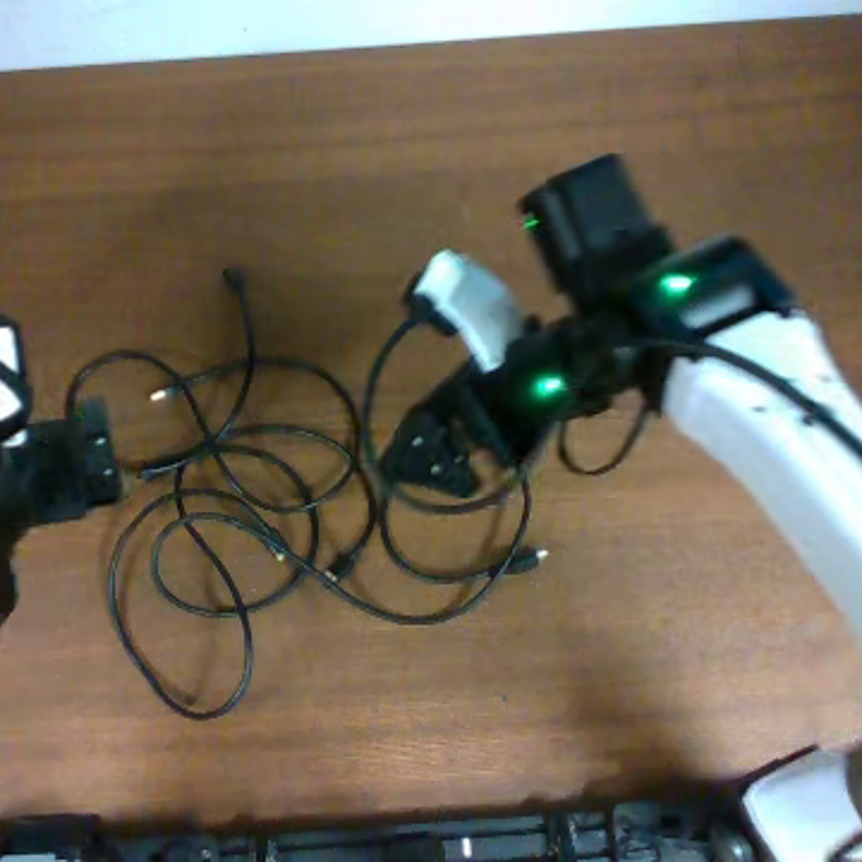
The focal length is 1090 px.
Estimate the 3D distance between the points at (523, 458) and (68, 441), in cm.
27.4
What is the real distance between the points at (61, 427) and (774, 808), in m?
0.483
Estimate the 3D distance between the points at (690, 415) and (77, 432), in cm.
37.2
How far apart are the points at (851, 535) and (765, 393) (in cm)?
7.4
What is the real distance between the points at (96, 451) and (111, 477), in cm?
1.9
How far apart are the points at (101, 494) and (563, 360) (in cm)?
29.9
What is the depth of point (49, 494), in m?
0.669
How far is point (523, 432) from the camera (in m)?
0.666
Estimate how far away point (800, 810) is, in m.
0.618
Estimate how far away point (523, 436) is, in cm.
66.4
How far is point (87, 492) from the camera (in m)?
0.692
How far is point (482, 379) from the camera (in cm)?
65.7
